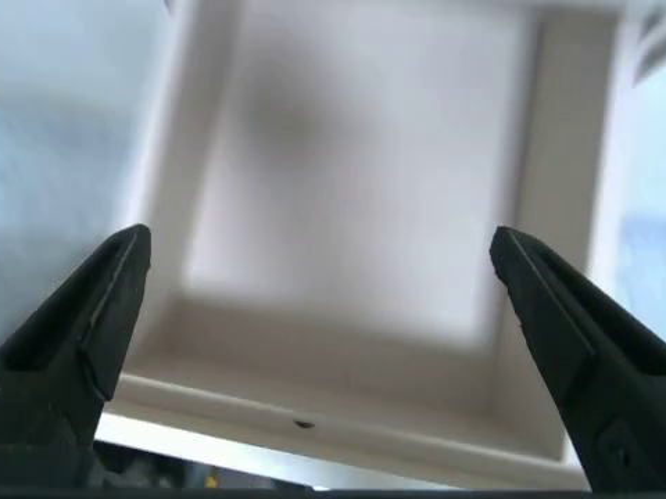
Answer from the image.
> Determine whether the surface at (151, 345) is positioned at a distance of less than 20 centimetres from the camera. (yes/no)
no
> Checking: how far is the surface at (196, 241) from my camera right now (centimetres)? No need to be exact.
Close to 48 centimetres.
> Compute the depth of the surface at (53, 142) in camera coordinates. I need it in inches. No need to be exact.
Somewhere near 32 inches.
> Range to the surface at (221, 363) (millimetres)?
466 millimetres.
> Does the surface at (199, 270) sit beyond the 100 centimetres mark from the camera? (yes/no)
no
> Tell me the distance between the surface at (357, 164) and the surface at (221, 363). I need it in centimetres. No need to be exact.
Estimated: 26 centimetres.
